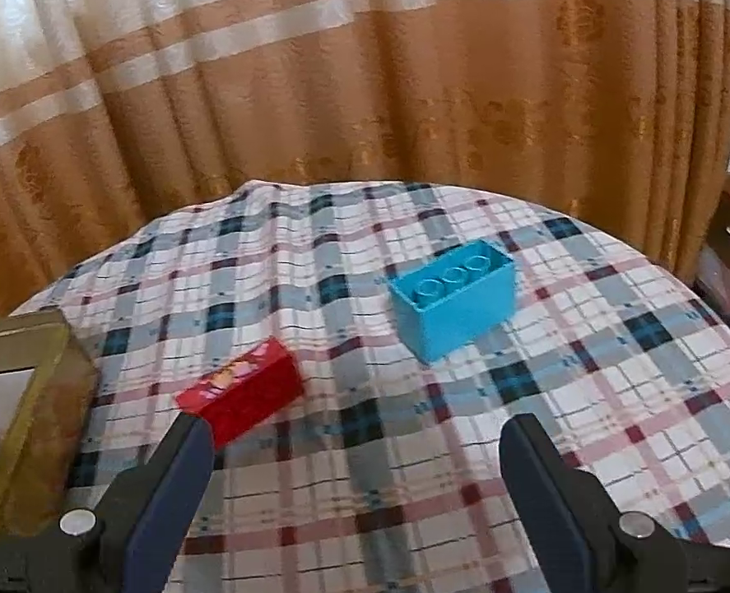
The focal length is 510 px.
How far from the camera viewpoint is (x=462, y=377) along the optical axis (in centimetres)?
25.6

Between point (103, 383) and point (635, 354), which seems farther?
point (103, 383)

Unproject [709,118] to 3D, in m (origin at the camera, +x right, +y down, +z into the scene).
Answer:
(0.520, -0.265, 0.598)

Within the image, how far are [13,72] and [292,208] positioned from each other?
0.456 m

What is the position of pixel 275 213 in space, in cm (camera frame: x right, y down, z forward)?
(-7.2, -6.7, 40.1)

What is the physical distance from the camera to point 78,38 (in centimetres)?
46.1

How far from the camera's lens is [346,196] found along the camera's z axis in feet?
1.358

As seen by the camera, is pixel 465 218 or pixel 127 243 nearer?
pixel 465 218

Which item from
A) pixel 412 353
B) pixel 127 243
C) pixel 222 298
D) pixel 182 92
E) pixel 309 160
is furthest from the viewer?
pixel 309 160

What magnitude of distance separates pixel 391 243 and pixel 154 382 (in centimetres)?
18.5

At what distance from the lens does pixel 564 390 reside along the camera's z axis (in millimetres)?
232

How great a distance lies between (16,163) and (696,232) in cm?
103.0

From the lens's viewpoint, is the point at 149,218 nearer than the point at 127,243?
No

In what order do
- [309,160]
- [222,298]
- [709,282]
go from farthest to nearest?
[709,282] → [309,160] → [222,298]

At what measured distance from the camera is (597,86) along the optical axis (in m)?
0.655

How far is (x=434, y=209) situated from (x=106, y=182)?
0.437 meters

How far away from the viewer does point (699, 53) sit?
1.819 feet

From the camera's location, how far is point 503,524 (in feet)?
0.617

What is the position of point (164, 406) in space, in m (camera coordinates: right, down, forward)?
(-0.117, 0.065, 0.274)

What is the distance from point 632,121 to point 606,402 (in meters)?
0.558

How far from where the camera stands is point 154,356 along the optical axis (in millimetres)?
309

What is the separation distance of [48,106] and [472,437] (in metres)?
0.635

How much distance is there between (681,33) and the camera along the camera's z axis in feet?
1.739
